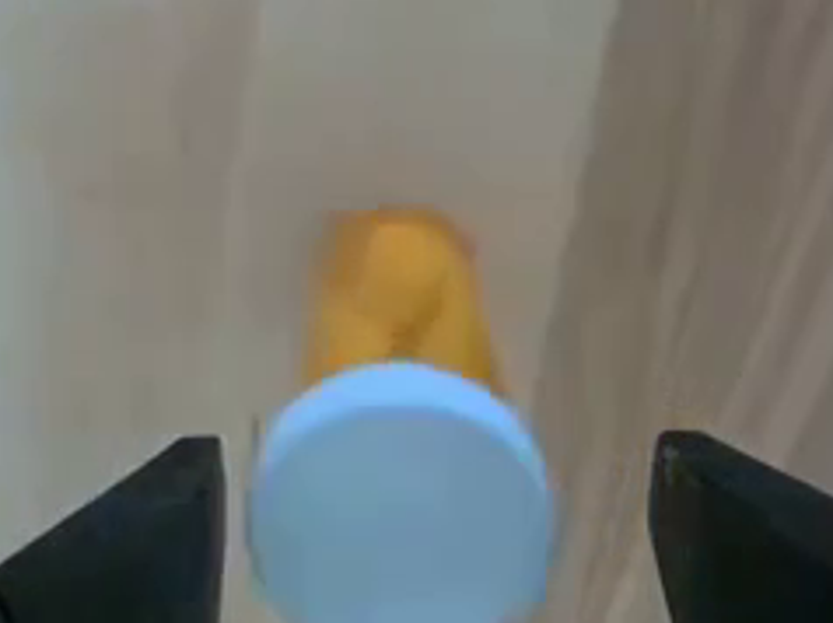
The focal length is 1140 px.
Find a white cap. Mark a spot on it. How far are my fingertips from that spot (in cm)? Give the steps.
Where the fingertips would meet: at (437, 489), depth ≈ 11.0 cm
White cap: at (404, 505), depth ≈ 9.6 cm
Forward = object depth - fingertip depth = 9.6 - 11.0 = -1.4 cm
Right of the fingertips ≈ -0.4 cm
Down from the fingertips ≈ -0.1 cm
Distance = √(forward² + right² + down²) = √((-1.4)² + (-0.4)² + (-0.1)²) = 1.5 cm
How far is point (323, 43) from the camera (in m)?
0.142
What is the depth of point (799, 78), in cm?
14.2
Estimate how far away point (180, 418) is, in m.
0.161
